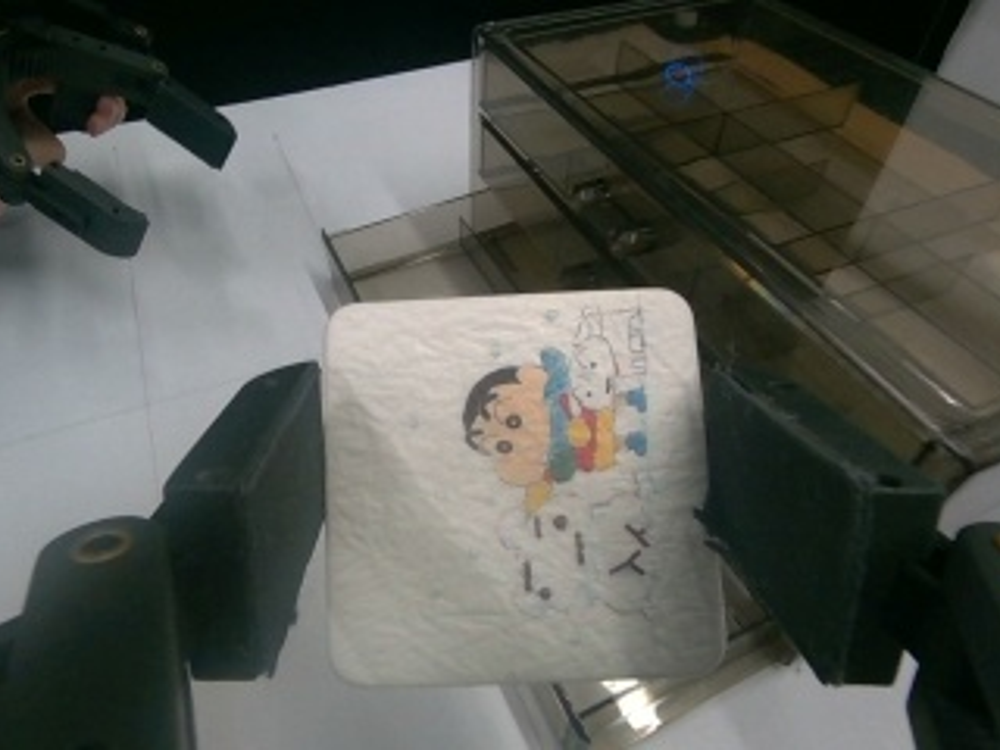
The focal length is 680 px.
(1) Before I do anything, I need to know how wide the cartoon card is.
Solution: Maybe 5 cm.
